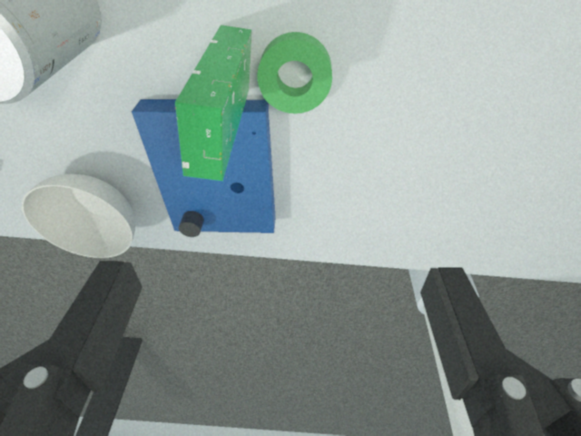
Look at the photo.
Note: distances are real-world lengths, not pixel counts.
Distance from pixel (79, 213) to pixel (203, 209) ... 17.4 cm
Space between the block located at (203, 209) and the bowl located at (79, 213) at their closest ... 3.9 cm
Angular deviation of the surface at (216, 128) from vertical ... 87°
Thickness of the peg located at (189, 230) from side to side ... 2.6 cm
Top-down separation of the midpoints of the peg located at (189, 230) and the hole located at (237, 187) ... 7.7 cm
